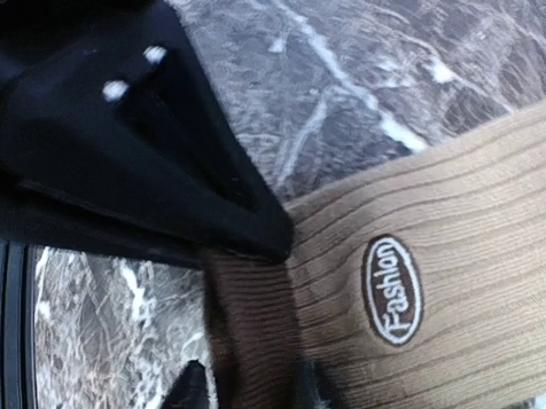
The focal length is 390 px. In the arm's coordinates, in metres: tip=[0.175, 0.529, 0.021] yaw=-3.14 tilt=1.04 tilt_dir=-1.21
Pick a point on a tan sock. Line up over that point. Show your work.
Tan sock: pixel (453, 283)
Spot straight below the gripper: (254, 377)
Offset right in the image ≈ 0.052 m
Offset up in the image ≈ 0.019 m
Image right, in the arm's axes = (cos(yaw), sin(yaw)) = (cos(-3.14), sin(-3.14)) = (-1.000, -0.002)
Image up, in the arm's axes = (-sin(yaw), cos(yaw)) = (0.002, -1.000)
Move = offset right * image right + offset up * image up = 0.052 * (-1.000, -0.002) + 0.019 * (0.002, -1.000) = (-0.052, -0.019) m
Goal = tip + move = (0.175, 0.529) + (-0.052, -0.019) = (0.123, 0.510) m
Length of the move = sqrt((-0.052)^2 + (-0.019)^2) = 0.055 m
Lined up already (within 0.02 m)? 0.055 >= 0.02, so no
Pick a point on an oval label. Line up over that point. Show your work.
Oval label: pixel (392, 289)
Spot straight below the gripper: (254, 377)
Offset right in the image ≈ 0.036 m
Offset up in the image ≈ 0.021 m
Image right, in the arm's axes = (cos(yaw), sin(yaw)) = (cos(-3.14), sin(-3.14)) = (-1.000, -0.002)
Image up, in the arm's axes = (-sin(yaw), cos(yaw)) = (0.002, -1.000)
Move = offset right * image right + offset up * image up = 0.036 * (-1.000, -0.002) + 0.021 * (0.002, -1.000) = (-0.036, -0.021) m
Goal = tip + move = (0.175, 0.529) + (-0.036, -0.021) = (0.139, 0.508) m
Length of the move = sqrt((-0.036)^2 + (-0.021)^2) = 0.042 m
Lined up already (within 0.02 m)? 0.042 >= 0.02, so no
